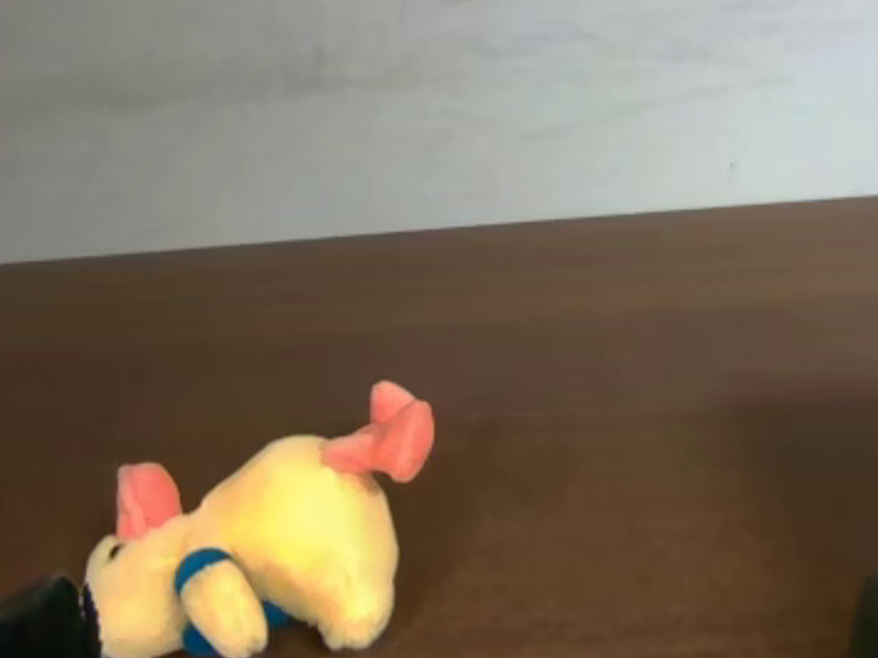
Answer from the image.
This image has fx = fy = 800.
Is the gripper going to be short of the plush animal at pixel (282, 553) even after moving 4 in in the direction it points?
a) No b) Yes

b

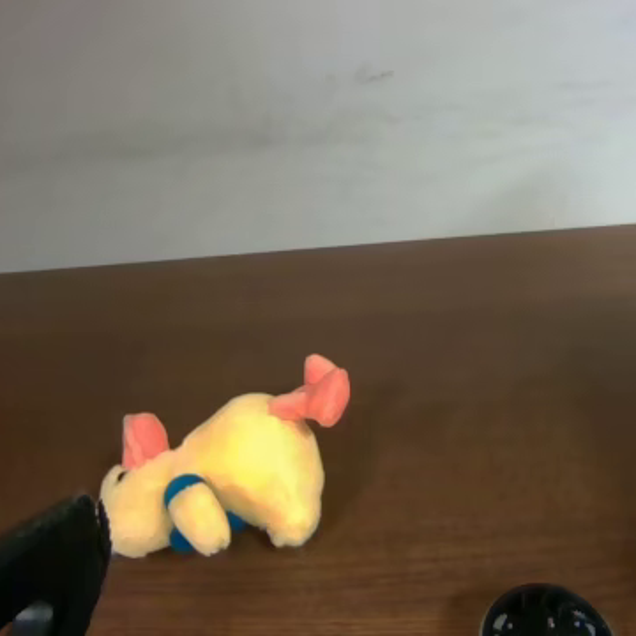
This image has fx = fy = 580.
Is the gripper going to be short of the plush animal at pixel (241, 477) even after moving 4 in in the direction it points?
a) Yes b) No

a

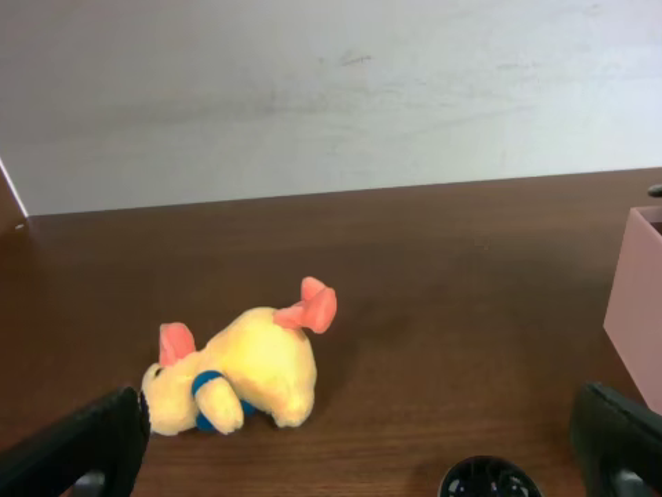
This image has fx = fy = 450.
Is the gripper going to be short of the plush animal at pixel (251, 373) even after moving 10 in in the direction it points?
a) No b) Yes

a

